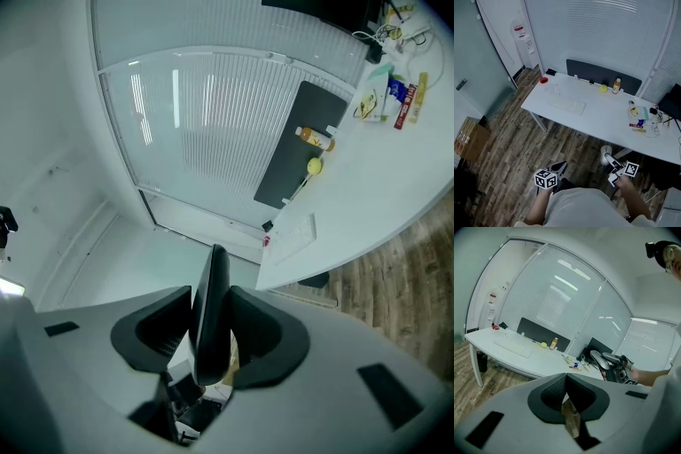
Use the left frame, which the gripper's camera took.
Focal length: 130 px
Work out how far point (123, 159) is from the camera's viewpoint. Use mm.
954 mm
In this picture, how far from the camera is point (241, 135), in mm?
616 mm
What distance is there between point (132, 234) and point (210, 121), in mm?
2249 mm
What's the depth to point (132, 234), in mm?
2019 mm
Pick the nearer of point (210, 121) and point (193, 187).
point (210, 121)
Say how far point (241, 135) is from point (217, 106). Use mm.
190 mm
